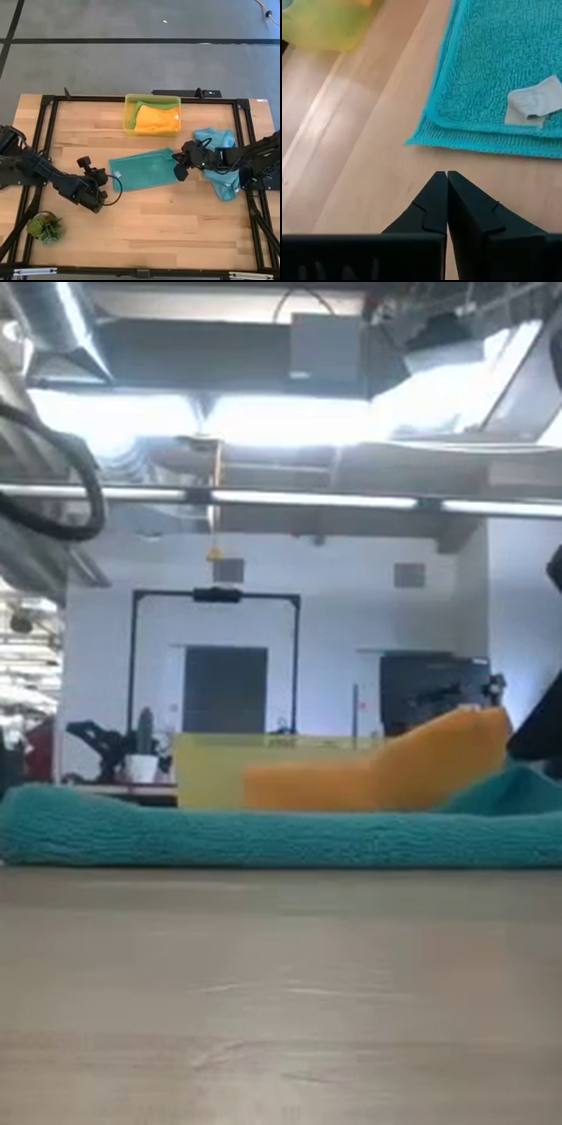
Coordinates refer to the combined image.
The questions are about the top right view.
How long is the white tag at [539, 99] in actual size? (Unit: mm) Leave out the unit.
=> 33
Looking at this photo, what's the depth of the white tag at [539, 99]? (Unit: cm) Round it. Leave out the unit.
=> 13
